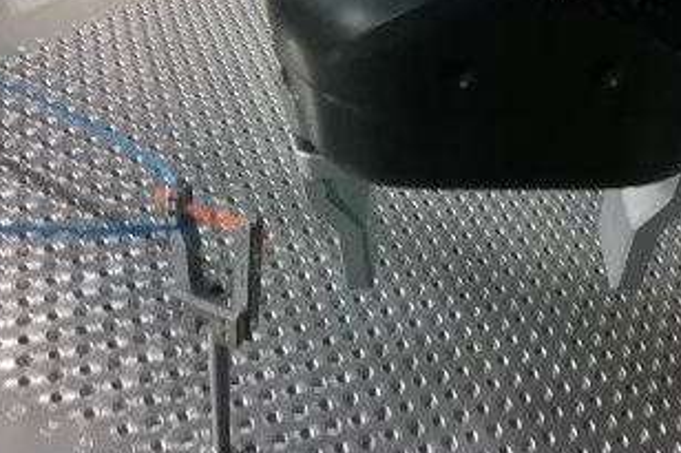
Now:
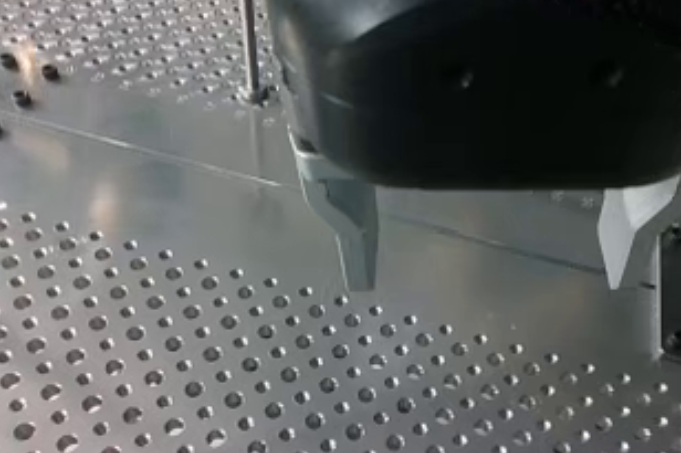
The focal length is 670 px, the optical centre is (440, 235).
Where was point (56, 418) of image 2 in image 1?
out of view
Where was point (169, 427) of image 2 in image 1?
out of view
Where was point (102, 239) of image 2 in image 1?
out of view
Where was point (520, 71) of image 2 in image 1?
on the gripper
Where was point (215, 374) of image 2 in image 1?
out of view
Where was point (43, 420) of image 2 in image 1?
out of view
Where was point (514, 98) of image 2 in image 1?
on the gripper
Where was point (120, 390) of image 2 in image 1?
out of view
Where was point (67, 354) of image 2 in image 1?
out of view
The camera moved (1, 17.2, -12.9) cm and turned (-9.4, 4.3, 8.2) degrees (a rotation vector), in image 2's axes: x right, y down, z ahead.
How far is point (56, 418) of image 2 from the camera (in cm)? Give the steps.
Same point in image 1: out of view, so can't triangulate
Depth ~ 30.6 cm
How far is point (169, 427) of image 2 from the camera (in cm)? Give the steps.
Same point in image 1: out of view, so can't triangulate
Depth ~ 31.0 cm
